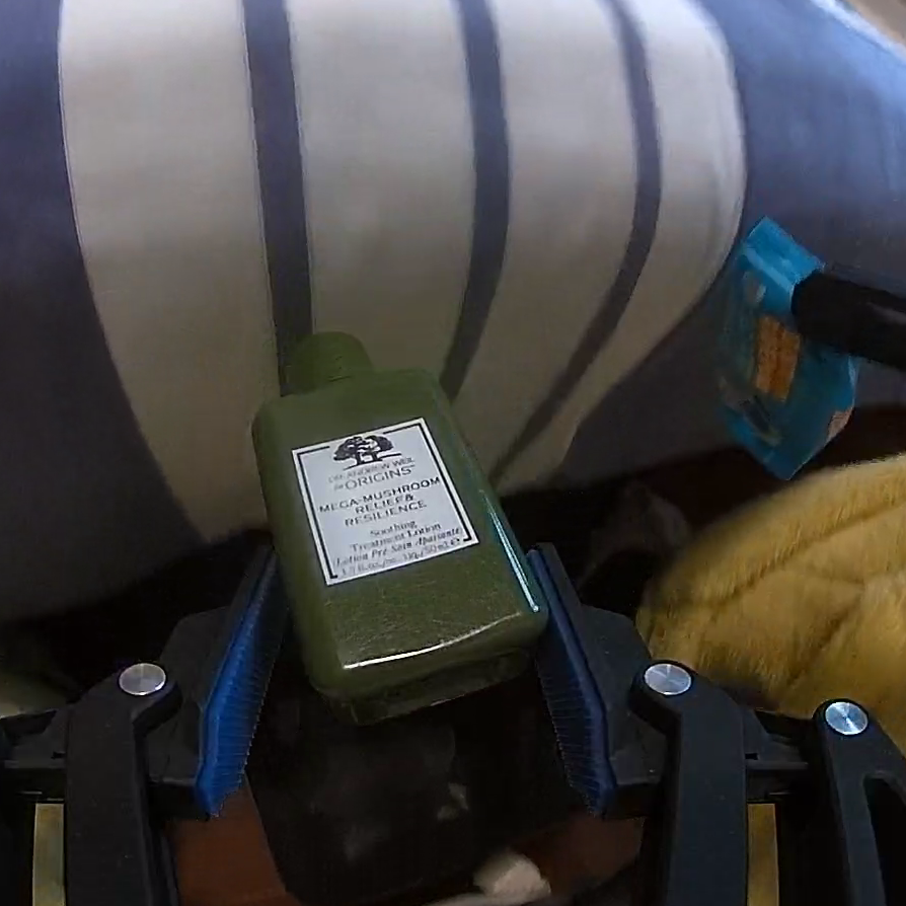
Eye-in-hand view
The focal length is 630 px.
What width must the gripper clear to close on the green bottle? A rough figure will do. 4 cm.
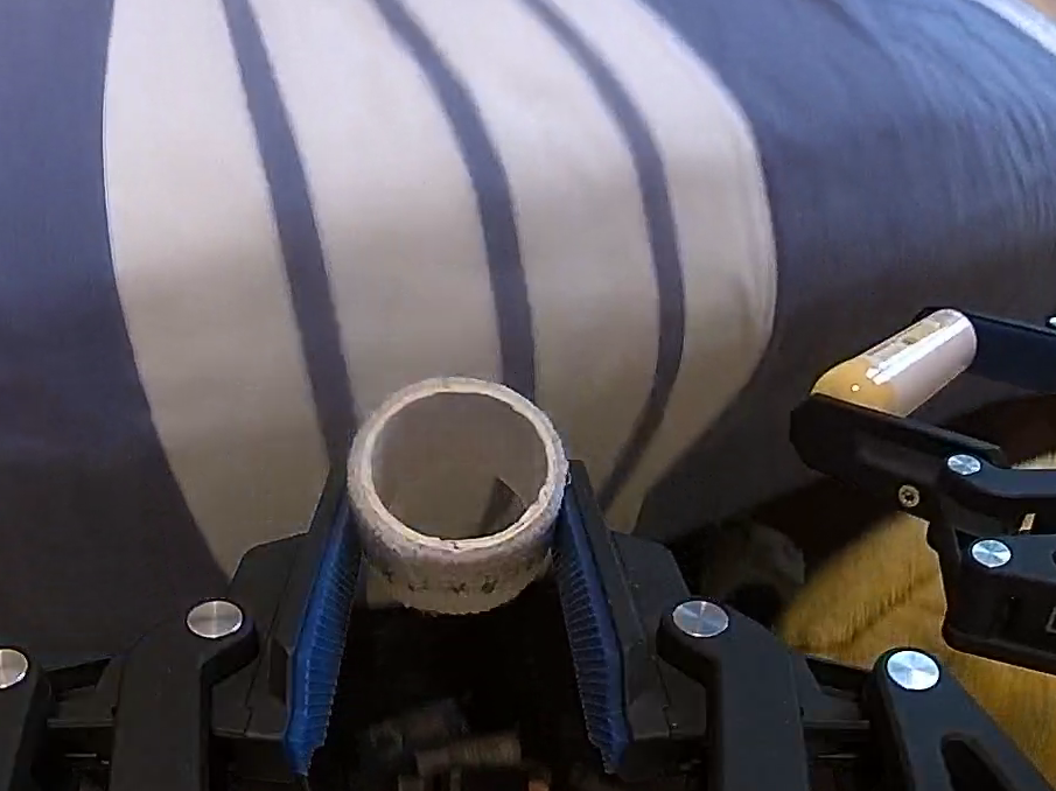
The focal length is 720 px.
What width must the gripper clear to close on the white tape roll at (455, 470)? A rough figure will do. 3 cm.
